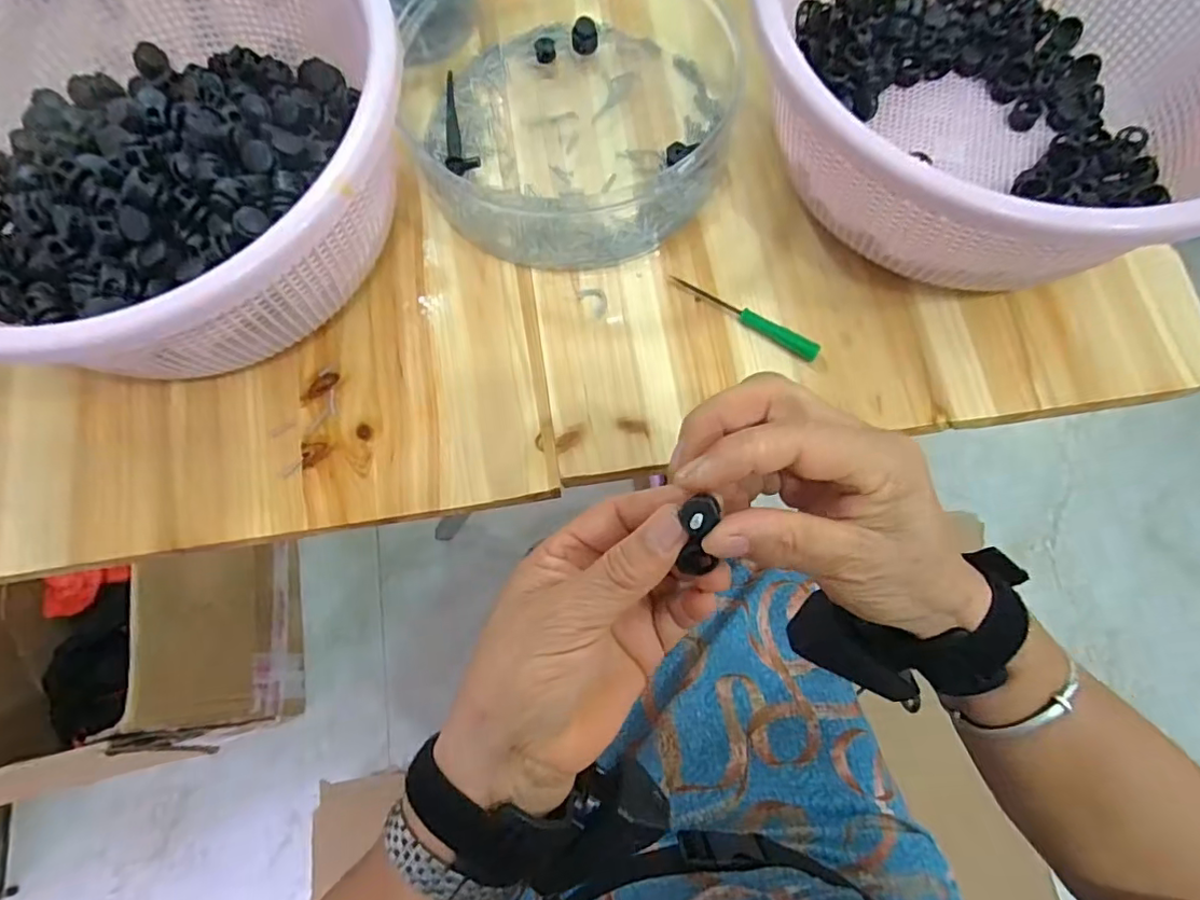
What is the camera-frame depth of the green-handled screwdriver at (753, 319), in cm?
34.8
